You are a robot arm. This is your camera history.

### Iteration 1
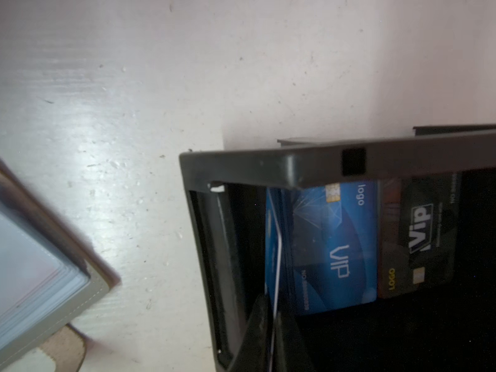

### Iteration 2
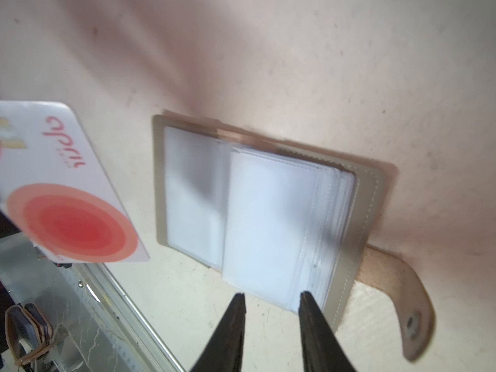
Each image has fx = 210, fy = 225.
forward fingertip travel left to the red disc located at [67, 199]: 2 cm.
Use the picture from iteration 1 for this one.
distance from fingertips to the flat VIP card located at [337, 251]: 5 cm.
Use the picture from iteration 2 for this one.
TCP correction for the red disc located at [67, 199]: 9 cm to the left; 4 cm up.
